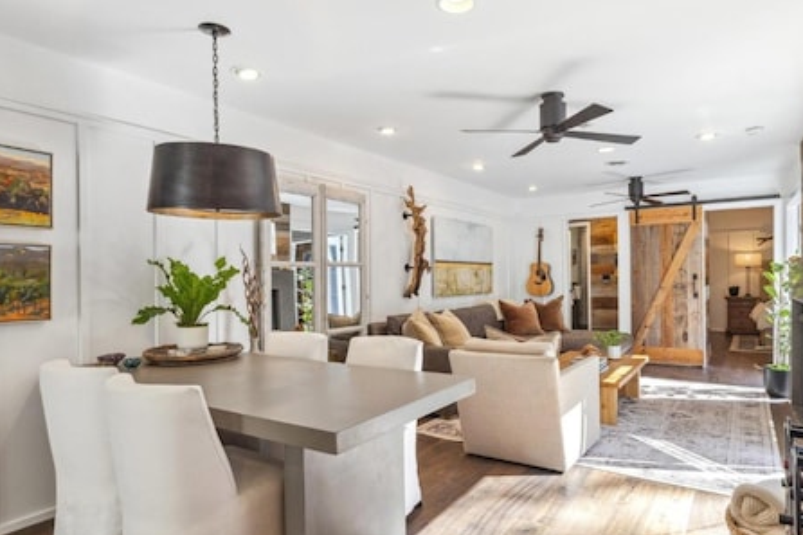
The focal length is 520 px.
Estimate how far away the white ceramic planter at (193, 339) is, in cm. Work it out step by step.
Edge pixels: (174, 337), (209, 337)
True size: about 18.8 cm
Size in pixels = 209 - 174 = 35 px
Distance from the camera = focal length * true size / size in pixels = 520 * 18.8 / 35 = 279.3 cm
